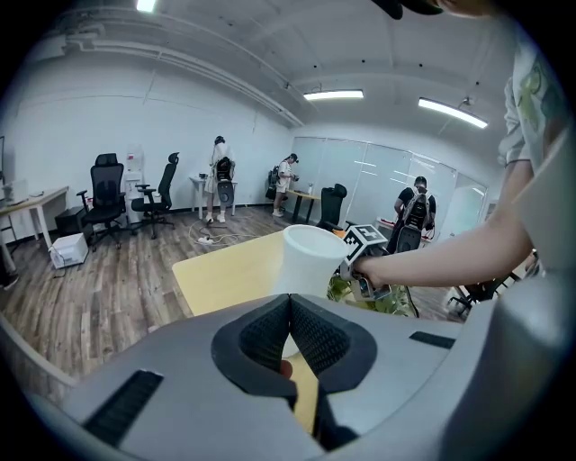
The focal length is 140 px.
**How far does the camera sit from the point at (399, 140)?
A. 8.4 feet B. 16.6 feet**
A

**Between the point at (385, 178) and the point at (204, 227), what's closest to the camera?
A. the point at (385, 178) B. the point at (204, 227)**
B

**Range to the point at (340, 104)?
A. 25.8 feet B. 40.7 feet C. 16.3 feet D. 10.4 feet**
D

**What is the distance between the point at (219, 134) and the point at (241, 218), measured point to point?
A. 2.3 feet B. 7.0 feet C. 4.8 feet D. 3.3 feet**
B

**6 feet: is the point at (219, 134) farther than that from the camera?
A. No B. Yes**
B

